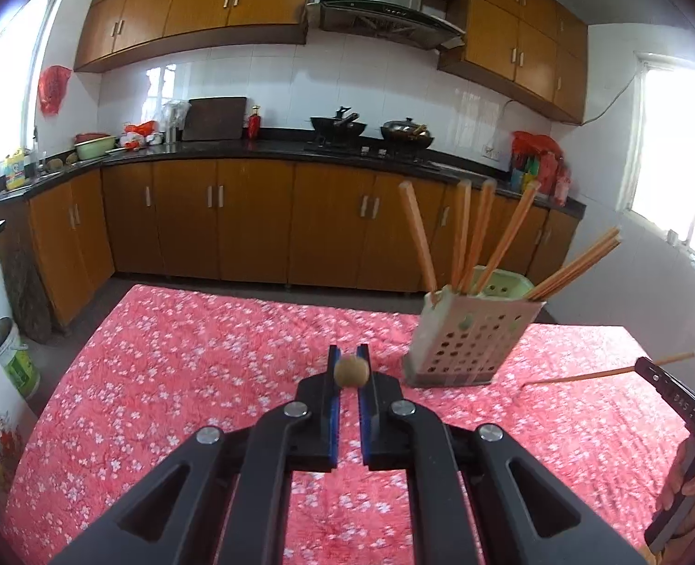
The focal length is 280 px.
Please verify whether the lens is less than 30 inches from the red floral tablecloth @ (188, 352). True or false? True.
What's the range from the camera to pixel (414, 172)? 50.6 inches.
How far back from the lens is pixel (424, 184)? 52.1 inches.
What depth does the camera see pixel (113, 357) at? 10.3 inches.
